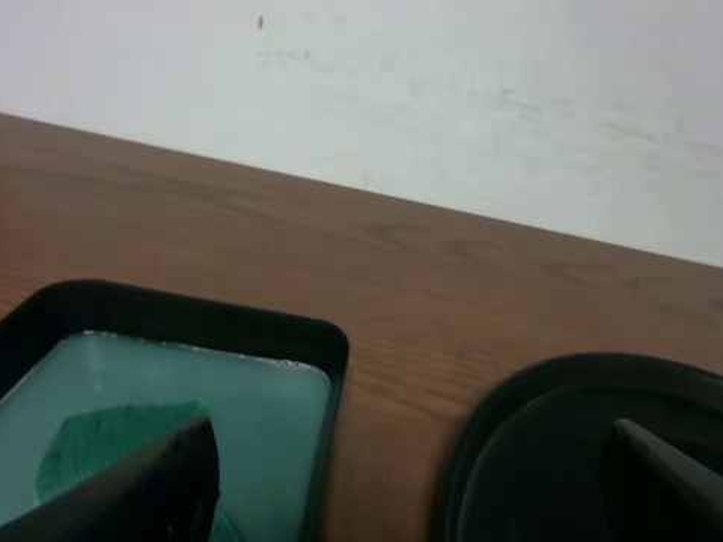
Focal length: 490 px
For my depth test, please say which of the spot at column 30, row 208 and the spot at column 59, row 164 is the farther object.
The spot at column 59, row 164
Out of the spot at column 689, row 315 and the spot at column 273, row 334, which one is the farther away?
The spot at column 689, row 315
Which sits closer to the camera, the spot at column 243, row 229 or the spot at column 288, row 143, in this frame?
The spot at column 243, row 229
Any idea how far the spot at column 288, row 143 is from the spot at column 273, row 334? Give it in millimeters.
334mm
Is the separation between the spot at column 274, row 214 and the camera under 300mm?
No
